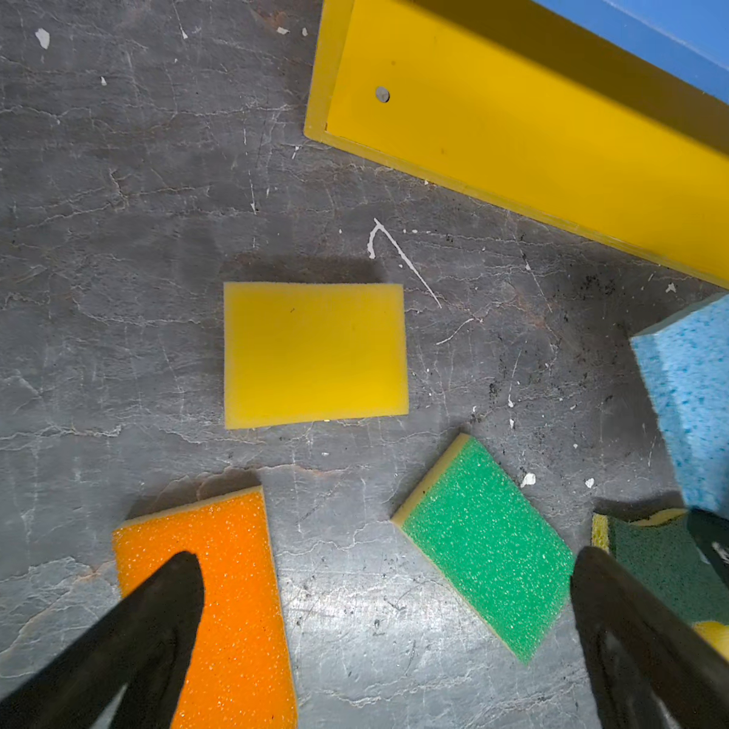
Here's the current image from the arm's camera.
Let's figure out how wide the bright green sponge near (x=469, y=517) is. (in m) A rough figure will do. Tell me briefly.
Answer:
Maybe 0.07 meters.
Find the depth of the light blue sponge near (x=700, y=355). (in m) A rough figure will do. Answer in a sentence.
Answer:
Its depth is about 0.21 meters.
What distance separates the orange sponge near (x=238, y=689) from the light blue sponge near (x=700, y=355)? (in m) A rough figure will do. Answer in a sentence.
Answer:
My estimate is 0.28 meters.
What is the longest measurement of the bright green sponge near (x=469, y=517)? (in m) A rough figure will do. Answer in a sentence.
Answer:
It comes to about 0.12 meters.
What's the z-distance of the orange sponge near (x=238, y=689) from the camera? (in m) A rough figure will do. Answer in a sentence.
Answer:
I'd estimate 0.20 meters.
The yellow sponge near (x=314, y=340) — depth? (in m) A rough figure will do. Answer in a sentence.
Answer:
It's roughly 0.22 meters from the lens.
